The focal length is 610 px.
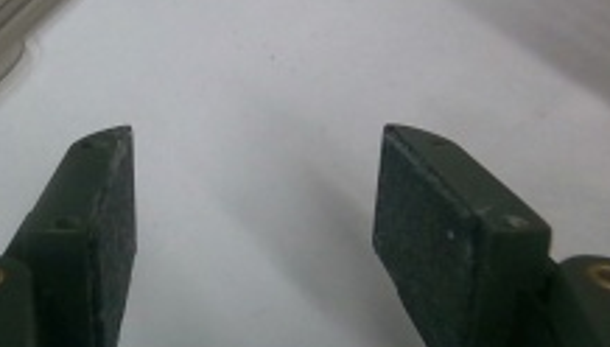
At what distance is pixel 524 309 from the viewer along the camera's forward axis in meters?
0.078

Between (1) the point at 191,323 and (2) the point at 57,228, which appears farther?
(1) the point at 191,323

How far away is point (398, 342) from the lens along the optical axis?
0.127m

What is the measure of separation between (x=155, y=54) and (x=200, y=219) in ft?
0.159

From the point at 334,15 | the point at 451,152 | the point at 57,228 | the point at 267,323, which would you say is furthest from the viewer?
the point at 334,15

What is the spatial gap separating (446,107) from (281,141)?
0.124 feet

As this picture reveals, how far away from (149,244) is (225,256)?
0.74 inches

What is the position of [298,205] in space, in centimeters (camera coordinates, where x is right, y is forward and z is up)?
(-0.2, 14.0, -0.7)

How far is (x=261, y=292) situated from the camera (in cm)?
13.4

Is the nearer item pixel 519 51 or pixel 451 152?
pixel 451 152

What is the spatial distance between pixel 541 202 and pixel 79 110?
0.112 meters

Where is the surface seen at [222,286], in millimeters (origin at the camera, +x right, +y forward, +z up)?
(-19, 135, -25)

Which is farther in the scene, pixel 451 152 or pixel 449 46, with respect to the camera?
pixel 449 46

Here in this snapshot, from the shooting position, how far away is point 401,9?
15.3cm

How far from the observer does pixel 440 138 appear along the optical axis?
100 millimetres

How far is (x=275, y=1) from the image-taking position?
0.159m

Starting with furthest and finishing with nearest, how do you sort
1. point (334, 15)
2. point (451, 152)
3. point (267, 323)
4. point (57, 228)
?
point (334, 15) > point (267, 323) > point (451, 152) > point (57, 228)

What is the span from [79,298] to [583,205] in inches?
4.05

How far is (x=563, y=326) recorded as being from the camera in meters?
0.071

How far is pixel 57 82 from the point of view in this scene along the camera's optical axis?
15.9 cm

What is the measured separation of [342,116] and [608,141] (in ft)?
0.179

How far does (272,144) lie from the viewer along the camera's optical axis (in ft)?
0.476

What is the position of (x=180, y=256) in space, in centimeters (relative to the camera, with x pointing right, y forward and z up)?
(-2.9, 13.9, -1.9)
